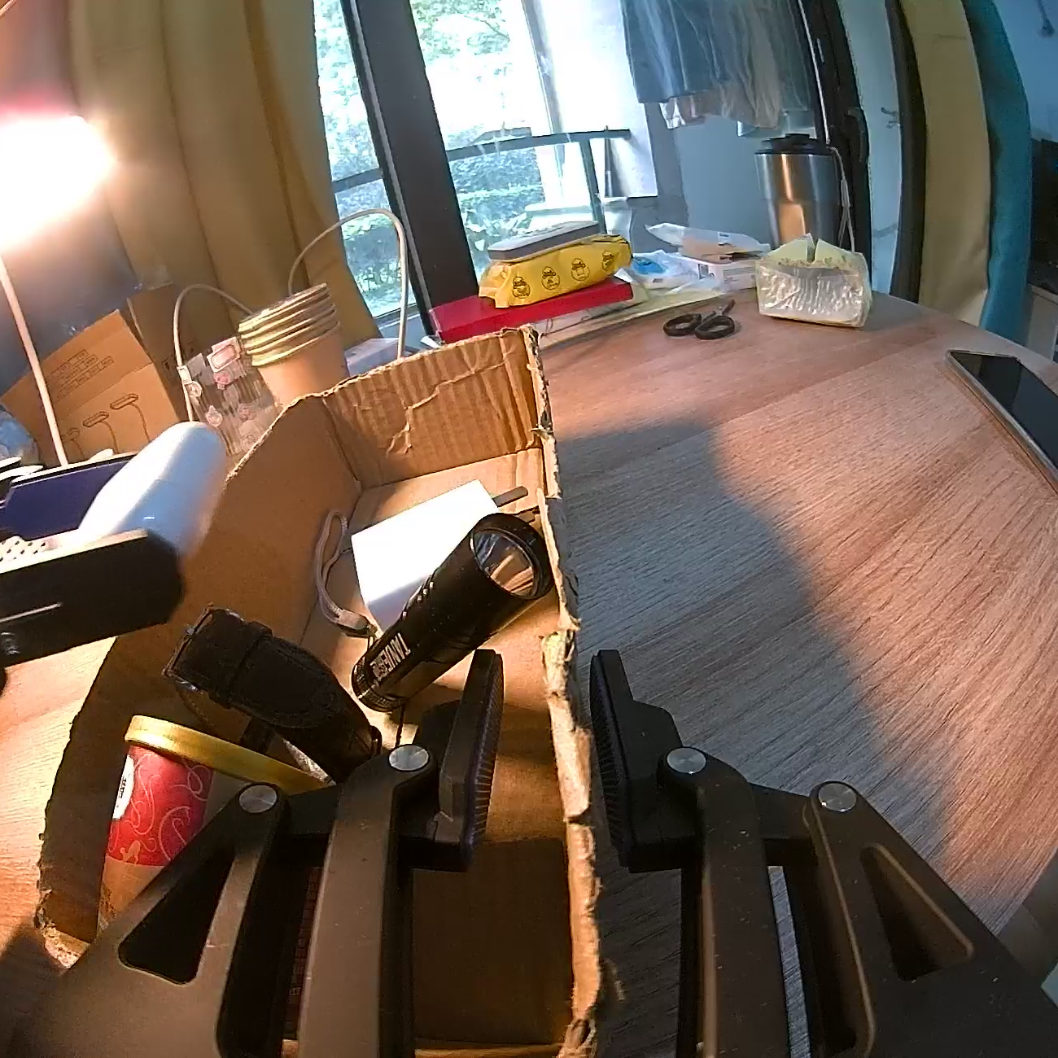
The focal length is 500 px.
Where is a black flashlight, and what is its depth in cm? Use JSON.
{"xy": [455, 610], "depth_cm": 10.6}
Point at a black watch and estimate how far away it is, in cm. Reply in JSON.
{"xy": [266, 684], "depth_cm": 9.8}
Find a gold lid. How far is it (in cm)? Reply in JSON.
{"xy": [199, 746], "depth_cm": 7.6}
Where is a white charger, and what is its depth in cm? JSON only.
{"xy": [407, 555], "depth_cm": 17.1}
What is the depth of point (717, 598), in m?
0.165
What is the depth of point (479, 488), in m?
0.192
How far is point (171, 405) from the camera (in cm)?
30.9
